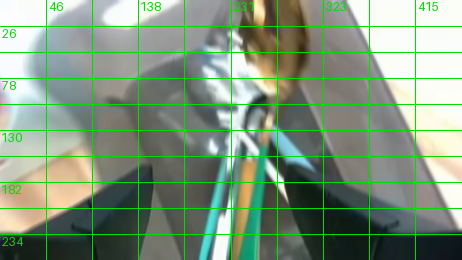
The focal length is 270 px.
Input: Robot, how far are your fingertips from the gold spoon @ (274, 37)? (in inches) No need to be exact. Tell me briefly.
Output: Distance from the fingertips to the gold spoon @ (274, 37): 3 inches.
